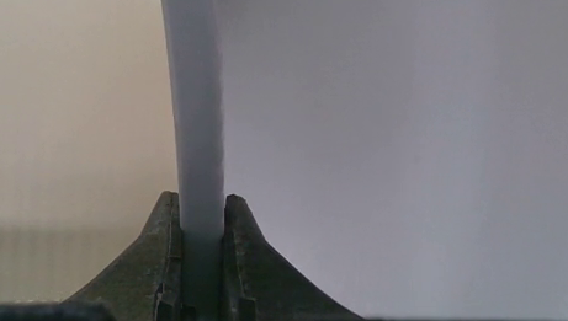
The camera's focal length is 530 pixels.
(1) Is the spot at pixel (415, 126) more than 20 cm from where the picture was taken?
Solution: Yep
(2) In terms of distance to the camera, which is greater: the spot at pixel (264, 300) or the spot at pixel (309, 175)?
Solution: spot at pixel (309, 175)
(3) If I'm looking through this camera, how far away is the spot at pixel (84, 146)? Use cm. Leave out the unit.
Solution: 31.2
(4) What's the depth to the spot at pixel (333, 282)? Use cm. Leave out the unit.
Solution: 34.3
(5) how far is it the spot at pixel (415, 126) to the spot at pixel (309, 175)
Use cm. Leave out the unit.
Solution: 7.0
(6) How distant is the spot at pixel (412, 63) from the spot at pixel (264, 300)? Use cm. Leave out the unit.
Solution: 27.1
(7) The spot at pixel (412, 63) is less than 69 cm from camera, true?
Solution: Yep
